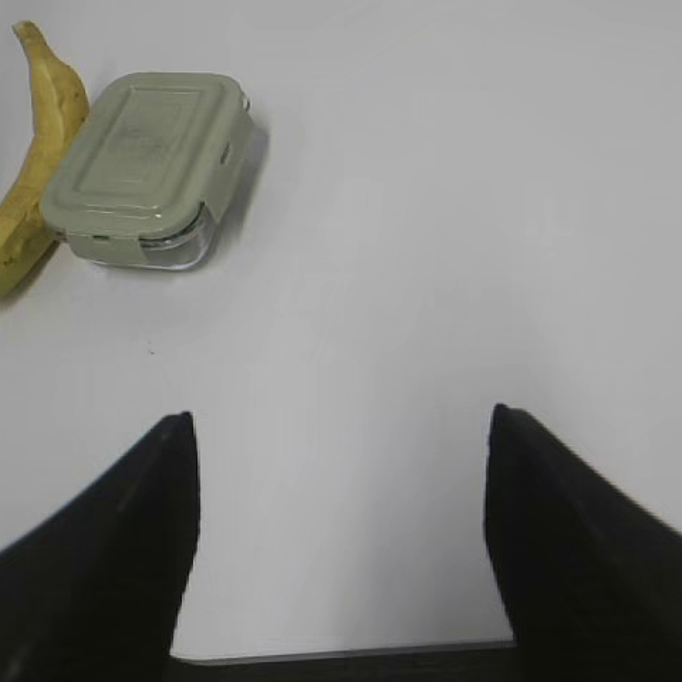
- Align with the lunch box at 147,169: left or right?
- left
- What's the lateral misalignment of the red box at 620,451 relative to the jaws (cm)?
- no red box visible
